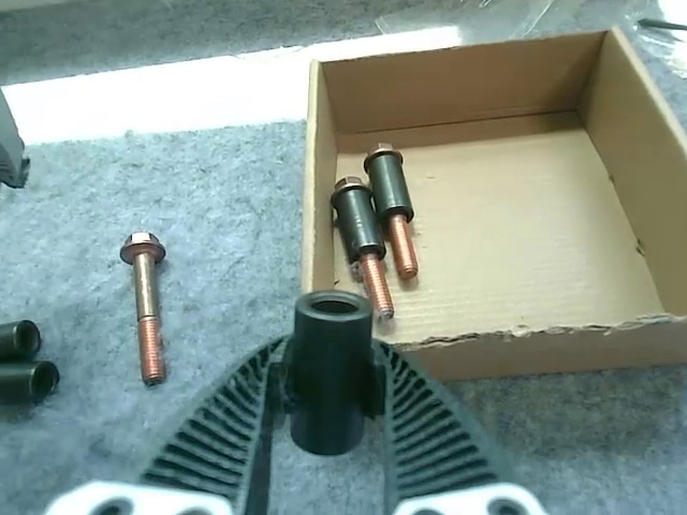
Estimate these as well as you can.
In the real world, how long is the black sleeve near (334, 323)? about 0.040 m
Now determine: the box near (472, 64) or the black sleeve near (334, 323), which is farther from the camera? the box
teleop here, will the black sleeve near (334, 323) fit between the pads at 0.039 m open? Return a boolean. true
